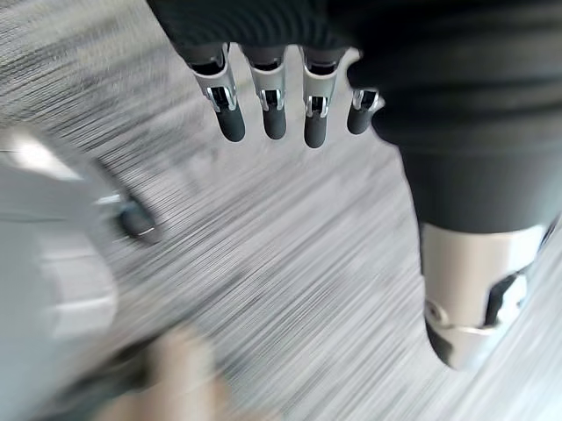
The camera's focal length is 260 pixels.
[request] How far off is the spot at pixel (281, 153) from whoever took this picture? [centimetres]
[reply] 66 cm
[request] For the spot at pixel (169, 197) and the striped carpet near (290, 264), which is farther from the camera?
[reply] the striped carpet near (290, 264)
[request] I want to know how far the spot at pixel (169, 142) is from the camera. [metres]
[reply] 0.56 m
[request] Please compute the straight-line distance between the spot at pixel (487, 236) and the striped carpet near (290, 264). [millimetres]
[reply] 626 mm
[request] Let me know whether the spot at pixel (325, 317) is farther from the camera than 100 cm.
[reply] no
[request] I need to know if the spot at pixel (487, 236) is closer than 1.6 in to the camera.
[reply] no
